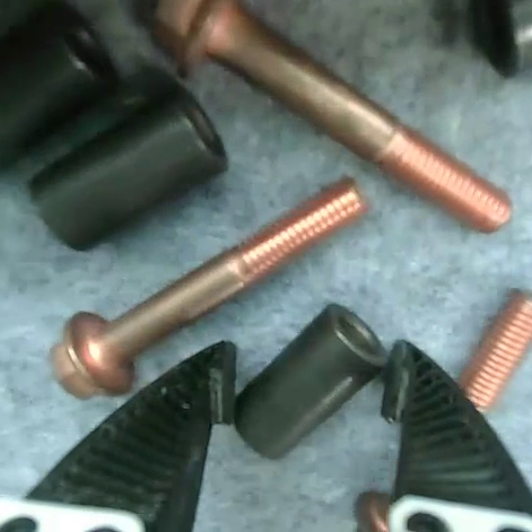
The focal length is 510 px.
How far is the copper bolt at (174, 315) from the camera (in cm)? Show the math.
True span ≈ 6.0 cm
Endpoints: (55, 376), (312, 246)
Apparent span = √((312 - 55)² + (376 - 246)²) = 288 px
Distance from the camera = focal length · true span / apparent span = 510 · 6.0 / 288 = 10.6 cm
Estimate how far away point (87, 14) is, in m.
0.093
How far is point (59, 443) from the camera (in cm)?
13.2
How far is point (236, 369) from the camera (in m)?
0.120
